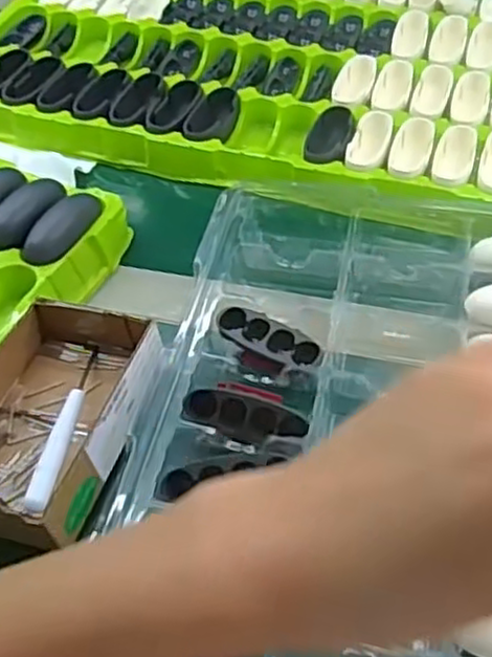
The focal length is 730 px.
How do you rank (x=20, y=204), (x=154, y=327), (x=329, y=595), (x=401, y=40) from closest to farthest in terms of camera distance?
(x=329, y=595) < (x=154, y=327) < (x=20, y=204) < (x=401, y=40)

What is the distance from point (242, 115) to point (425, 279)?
0.223 m

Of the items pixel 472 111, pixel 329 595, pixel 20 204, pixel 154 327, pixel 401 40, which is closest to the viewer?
pixel 329 595

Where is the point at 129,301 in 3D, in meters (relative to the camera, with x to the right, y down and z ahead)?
(-0.076, -0.018, 0.486)

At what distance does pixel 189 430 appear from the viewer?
1.231 ft

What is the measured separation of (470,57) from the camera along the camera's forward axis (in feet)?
1.942

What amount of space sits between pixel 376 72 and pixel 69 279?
0.304 m

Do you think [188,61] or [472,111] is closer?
[472,111]

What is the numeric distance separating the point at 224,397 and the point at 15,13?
47.6 cm

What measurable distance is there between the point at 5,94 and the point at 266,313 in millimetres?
318

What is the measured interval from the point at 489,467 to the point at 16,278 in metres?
0.358

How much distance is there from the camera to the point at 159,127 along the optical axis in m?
0.553

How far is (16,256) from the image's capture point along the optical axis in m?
0.463

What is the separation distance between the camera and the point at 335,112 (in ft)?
1.805

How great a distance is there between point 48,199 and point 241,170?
13.6cm

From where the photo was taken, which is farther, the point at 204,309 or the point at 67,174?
the point at 67,174

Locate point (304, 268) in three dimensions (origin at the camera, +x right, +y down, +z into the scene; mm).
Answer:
(36, -37, 449)

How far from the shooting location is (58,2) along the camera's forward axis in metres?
0.688

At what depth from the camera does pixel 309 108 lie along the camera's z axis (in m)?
0.563

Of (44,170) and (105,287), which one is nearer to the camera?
(105,287)

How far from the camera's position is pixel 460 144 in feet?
1.698

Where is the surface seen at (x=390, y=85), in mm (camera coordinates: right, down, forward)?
(117, -196, 573)

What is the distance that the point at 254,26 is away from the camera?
654 mm
